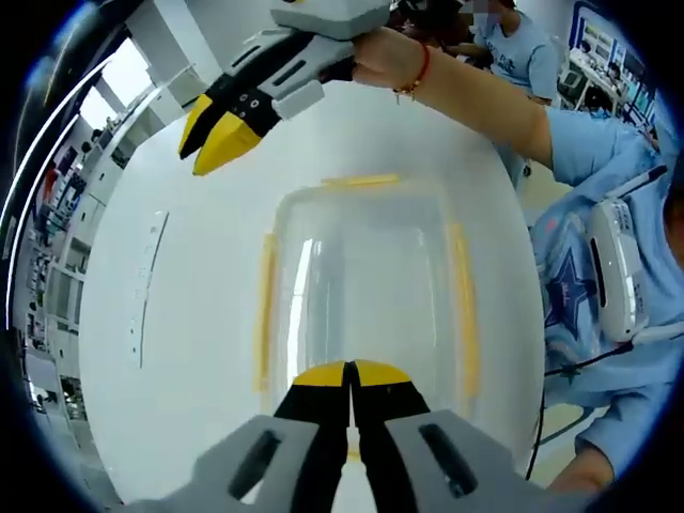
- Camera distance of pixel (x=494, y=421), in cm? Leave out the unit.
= 14.3
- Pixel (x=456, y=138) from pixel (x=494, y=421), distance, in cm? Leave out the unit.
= 36.4
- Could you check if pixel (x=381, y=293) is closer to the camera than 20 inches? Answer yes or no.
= Yes
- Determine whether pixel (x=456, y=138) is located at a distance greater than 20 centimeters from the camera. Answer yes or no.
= Yes
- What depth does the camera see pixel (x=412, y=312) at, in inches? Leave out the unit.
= 8.0
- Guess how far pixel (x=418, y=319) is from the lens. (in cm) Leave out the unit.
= 19.9
